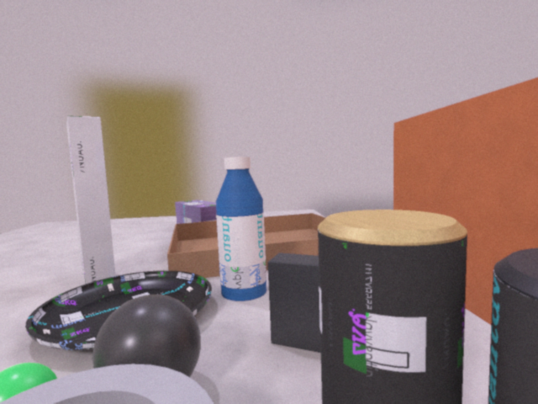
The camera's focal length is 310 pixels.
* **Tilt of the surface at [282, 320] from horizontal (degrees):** 90°
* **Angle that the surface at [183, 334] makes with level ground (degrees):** 63°
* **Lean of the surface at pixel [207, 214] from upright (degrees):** 0°
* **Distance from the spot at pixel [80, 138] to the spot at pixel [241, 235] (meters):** 0.23 m
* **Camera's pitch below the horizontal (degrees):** 6°
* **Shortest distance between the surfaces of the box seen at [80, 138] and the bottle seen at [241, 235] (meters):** 0.15 m
